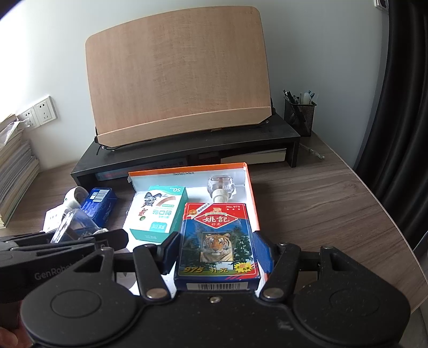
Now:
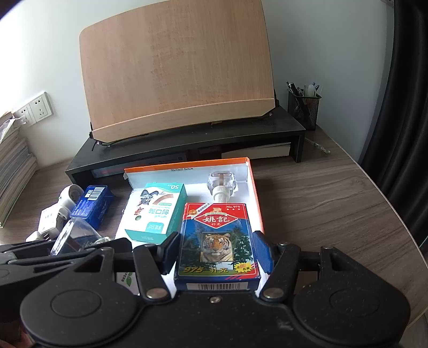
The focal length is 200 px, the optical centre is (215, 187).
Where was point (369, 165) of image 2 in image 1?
[364, 171]
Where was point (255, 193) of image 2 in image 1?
[252, 196]
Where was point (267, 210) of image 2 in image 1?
[263, 212]
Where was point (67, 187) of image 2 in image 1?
[73, 189]
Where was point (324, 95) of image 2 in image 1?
[319, 103]
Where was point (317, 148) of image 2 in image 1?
[311, 153]
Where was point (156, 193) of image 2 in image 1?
[159, 195]
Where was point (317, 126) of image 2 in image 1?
[312, 132]
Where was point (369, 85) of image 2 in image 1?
[364, 92]
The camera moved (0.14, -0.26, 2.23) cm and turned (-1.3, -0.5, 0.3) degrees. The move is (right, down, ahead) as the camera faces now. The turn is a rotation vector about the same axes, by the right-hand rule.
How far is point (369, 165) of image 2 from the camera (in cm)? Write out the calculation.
Same point in image 1: (364, 171)
Lens distortion: too large to triangulate
Depth by eye ≈ 63.0 cm
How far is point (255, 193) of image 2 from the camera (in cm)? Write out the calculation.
Same point in image 1: (252, 196)
Lens distortion: small
Without the rotation = (252, 196) rotated by (1.3, 0.5, -0.3) degrees = (254, 191)
Shift in y = 191 - 193 = -2 px, too small to triangulate
Depth by eye ≈ 27.0 cm
